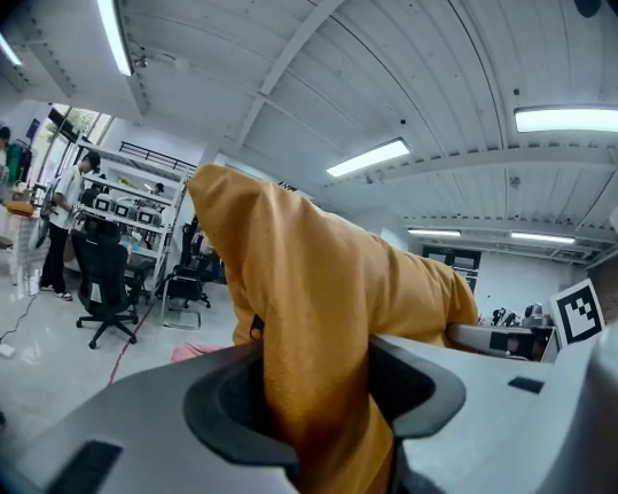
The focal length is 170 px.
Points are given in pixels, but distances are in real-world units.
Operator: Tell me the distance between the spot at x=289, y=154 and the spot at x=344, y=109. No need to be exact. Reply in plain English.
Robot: That's roughly 1.5 m.
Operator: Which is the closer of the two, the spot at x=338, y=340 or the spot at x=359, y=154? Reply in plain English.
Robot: Going with the spot at x=338, y=340.
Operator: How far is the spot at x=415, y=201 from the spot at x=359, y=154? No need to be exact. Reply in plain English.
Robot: Around 2.1 m, point to point.
